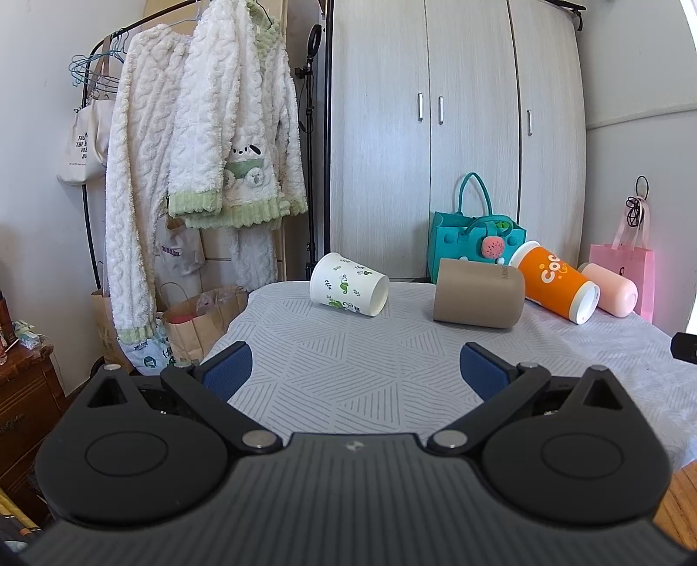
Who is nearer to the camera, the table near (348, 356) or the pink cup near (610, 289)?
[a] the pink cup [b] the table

[b] the table

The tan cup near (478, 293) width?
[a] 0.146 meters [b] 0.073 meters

[b] 0.073 meters

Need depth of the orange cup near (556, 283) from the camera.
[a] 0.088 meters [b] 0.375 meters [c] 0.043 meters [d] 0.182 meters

[b] 0.375 meters

